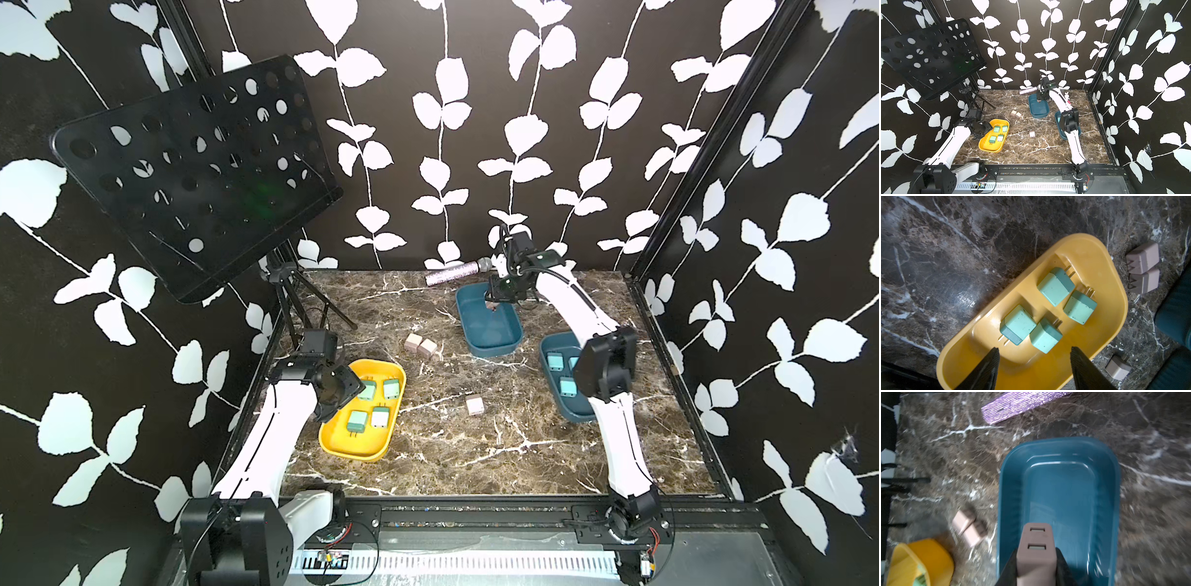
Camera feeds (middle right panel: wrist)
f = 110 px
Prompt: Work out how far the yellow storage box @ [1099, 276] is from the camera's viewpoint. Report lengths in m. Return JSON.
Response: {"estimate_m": 0.165}

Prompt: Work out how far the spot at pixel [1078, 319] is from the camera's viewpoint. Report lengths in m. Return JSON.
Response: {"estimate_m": 0.190}

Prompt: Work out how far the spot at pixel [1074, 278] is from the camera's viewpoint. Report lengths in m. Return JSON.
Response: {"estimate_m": 0.198}

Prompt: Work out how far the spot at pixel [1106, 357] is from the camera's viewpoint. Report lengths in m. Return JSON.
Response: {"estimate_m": 0.276}

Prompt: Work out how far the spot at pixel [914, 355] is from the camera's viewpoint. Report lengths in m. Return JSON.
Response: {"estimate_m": 0.168}

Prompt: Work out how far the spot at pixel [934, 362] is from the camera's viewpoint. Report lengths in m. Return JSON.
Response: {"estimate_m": 0.177}

